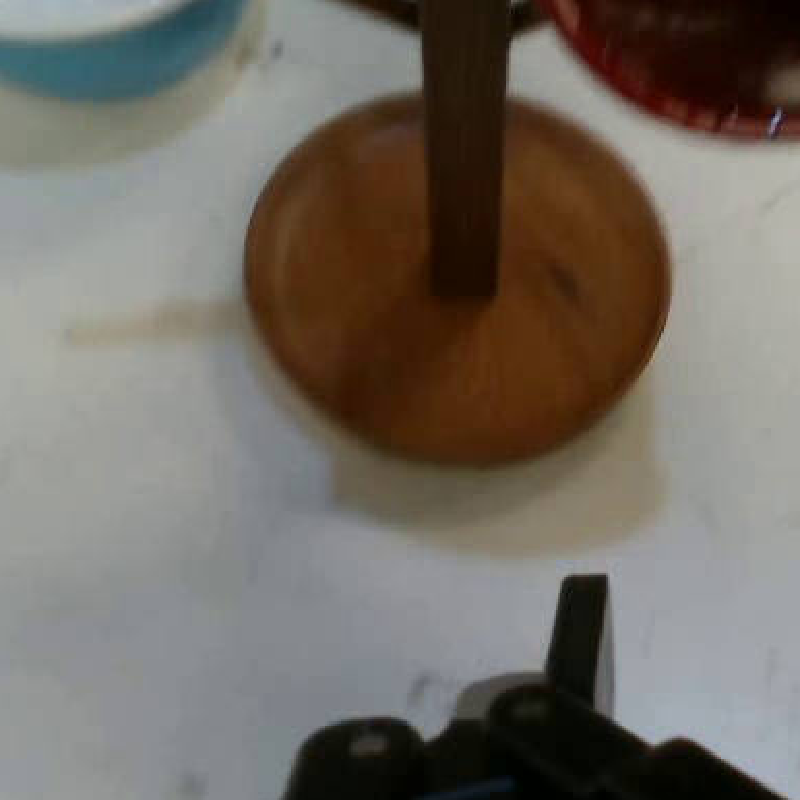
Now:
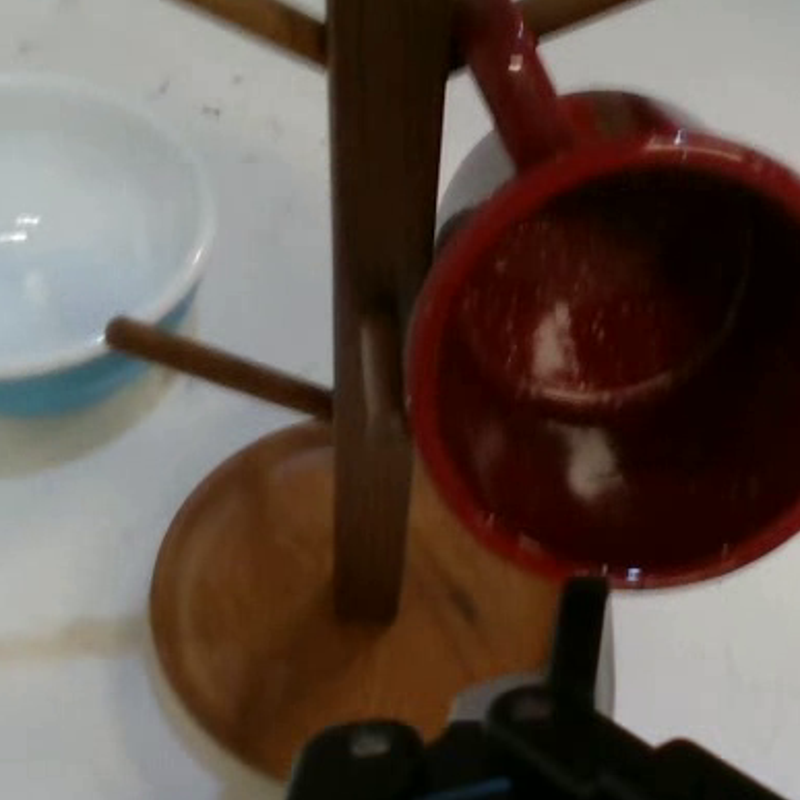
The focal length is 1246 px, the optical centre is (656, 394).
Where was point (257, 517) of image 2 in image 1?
[345, 196]
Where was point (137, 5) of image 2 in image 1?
out of view
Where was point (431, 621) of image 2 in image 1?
[531, 297]
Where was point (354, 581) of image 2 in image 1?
[450, 246]
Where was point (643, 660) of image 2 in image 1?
[754, 338]
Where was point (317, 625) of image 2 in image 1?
[415, 302]
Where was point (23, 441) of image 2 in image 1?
[100, 126]
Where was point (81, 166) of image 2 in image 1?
out of view
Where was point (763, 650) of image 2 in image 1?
out of view
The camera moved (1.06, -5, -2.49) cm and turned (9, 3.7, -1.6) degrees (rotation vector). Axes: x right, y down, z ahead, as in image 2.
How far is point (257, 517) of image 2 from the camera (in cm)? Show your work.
In image 1: (345, 196)
Lens distortion: small
Corrected for the turn = (345, 196) rotated by (-9, -3.7, 1.6) degrees = (266, 382)
Parallax in y = 382 - 517 = -135 px
Pixels from centre = 382 - 394 = -12 px
Depth = (focal length * move down - pixels from centre * move ahead) / parallax = (1246 * (-5) - (-12) * (-2.49)) / (-135) = (-6230 - 29.88) / (-135) = -6259.88 / (-135) = 46.4 cm
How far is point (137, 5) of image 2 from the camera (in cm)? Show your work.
In image 1: out of view, so can't triangulate
Depth ~ 62.9 cm
